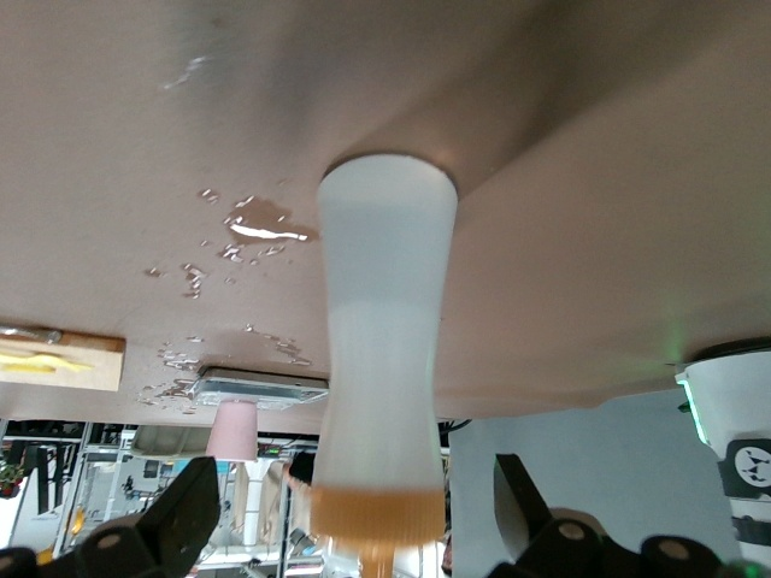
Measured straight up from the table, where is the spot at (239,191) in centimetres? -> The spot at (239,191) is 0.0 cm above the table.
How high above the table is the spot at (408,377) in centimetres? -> Relative to the table, the height of the spot at (408,377) is 9.5 cm.
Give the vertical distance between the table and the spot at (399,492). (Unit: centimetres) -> Measured up from the table, the spot at (399,492) is at 14.0 cm.
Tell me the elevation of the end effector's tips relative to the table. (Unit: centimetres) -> The fingertips are 12.9 cm off the table.
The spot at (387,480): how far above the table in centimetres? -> The spot at (387,480) is 13.6 cm above the table.
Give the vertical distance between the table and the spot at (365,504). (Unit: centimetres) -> Relative to the table, the height of the spot at (365,504) is 14.4 cm.
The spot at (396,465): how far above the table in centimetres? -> Relative to the table, the height of the spot at (396,465) is 13.0 cm.
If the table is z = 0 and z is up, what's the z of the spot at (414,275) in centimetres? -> The spot at (414,275) is 4.8 cm above the table.
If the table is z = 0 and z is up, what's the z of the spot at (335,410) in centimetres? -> Measured up from the table, the spot at (335,410) is at 11.0 cm.
